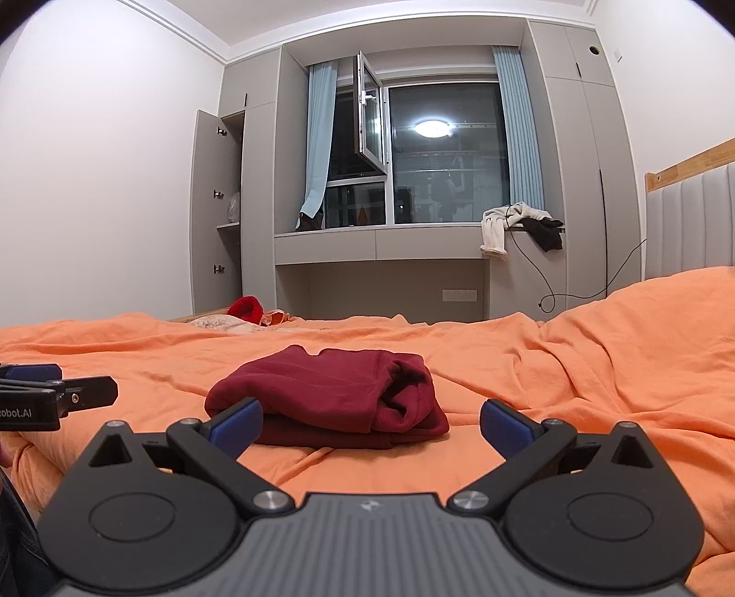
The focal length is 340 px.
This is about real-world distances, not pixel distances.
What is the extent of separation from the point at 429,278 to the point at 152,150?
2.150m

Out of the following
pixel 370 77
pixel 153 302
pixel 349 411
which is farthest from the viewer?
pixel 370 77

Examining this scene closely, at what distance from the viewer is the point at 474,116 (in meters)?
2.472

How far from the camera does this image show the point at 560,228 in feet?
5.693

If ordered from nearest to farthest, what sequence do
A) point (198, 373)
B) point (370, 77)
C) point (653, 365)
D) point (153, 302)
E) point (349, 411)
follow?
1. point (349, 411)
2. point (653, 365)
3. point (198, 373)
4. point (153, 302)
5. point (370, 77)

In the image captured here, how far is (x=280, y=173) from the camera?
2200 mm

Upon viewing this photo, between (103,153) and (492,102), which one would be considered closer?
(103,153)

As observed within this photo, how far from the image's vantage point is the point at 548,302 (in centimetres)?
179.8

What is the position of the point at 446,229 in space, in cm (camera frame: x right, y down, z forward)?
(42.4, -53.5, 190.8)

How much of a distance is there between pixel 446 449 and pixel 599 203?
6.592 feet

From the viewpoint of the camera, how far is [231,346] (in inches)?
29.10

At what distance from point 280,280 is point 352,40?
77.38 inches

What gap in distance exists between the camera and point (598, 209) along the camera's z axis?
1642 mm

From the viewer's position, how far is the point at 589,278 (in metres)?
1.715

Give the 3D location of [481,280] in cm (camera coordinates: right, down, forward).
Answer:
(78.4, -30.0, 239.6)

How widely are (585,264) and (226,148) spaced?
2683 millimetres

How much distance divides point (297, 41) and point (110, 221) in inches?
74.25

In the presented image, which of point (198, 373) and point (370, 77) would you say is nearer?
point (198, 373)

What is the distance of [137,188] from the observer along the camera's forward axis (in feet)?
5.218

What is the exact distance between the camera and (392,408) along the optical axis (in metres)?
0.334

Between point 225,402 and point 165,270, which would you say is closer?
point 225,402

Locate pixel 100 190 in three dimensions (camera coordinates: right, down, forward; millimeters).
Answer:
(-1506, -722, 1333)

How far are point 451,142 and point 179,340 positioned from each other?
8.693ft
